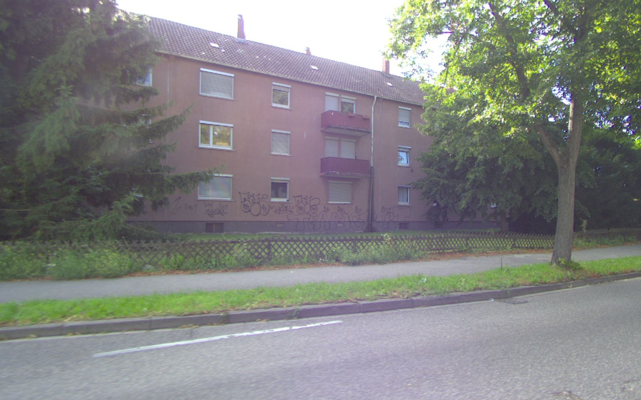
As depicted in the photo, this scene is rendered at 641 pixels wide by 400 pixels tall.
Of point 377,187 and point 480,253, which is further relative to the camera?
point 377,187

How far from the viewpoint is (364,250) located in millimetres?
10923

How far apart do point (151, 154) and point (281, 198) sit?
1156 cm

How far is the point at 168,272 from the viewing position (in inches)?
340

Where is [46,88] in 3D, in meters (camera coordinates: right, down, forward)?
(-6.85, -2.68, 10.01)

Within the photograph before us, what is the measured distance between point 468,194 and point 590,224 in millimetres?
7259

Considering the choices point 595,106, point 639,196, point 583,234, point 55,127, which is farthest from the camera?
point 639,196

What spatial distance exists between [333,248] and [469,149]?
435cm

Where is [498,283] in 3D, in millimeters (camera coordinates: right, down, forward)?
(3498, 1582, 7483)

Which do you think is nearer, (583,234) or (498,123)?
(498,123)

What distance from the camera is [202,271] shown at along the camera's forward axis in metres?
8.72

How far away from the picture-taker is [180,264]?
9054 mm

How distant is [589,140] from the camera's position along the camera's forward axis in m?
24.4

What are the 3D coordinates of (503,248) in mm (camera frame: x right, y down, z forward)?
(6453, 1652, 13453)

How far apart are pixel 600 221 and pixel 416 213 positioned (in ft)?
37.5

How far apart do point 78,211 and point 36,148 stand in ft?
7.41

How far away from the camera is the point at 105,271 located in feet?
26.9

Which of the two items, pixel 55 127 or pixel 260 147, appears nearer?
pixel 55 127

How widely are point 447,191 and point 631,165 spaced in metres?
11.4

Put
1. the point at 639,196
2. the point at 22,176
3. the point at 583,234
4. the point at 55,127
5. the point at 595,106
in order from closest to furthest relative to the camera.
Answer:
the point at 595,106 < the point at 55,127 < the point at 22,176 < the point at 583,234 < the point at 639,196

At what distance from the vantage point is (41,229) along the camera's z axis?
373 inches

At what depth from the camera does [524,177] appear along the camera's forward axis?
21.0 meters

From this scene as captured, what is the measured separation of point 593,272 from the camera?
913 centimetres
